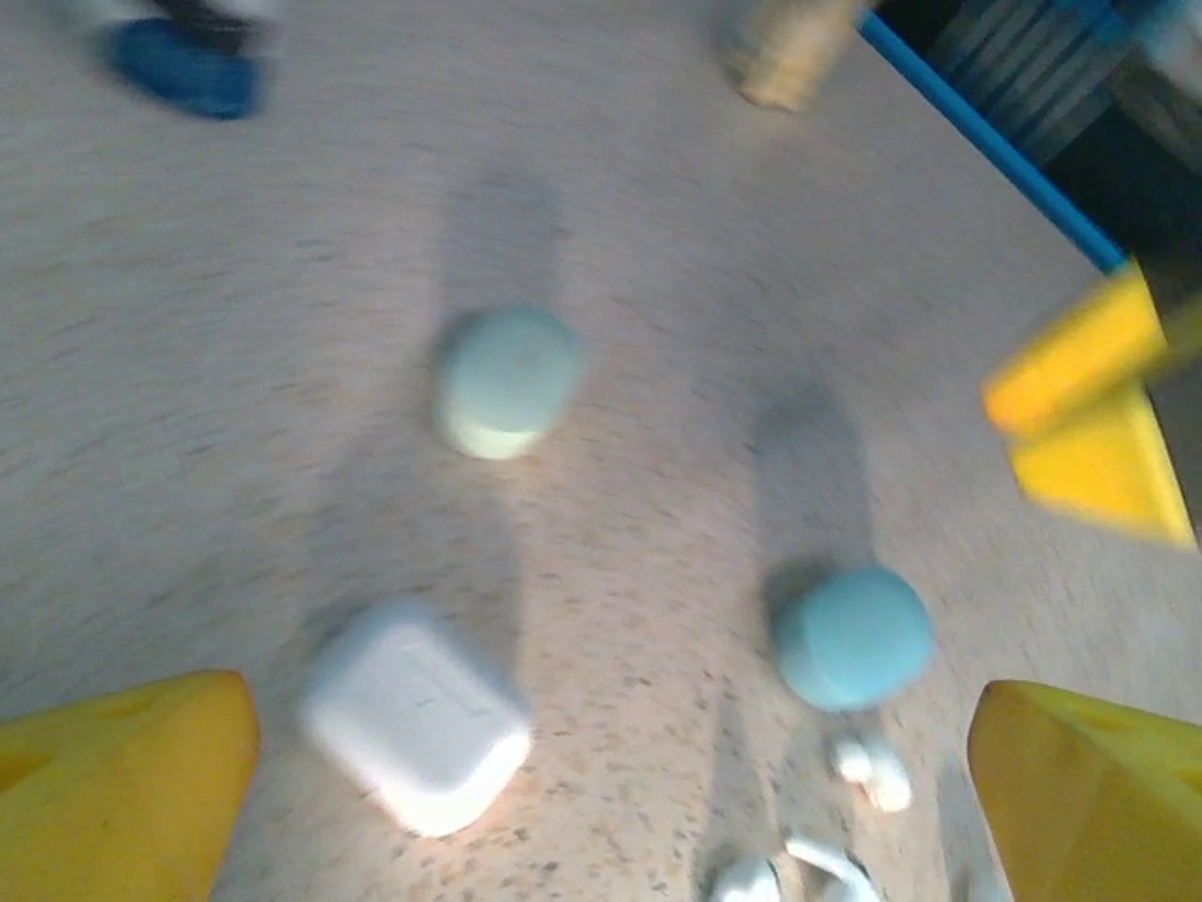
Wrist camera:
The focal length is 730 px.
Would you say the teal case at [855, 636] is wider than 3 cm? Format: JSON
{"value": true}

The white case at [417, 715] is fixed in place; which horizontal direction should the teal case at [855, 636] be shifted to reach it? Format: JSON
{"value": "left"}

Would the robot find the white case at [417, 715] too wide for its fingers, which open to 10 cm? Format: JSON
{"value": false}

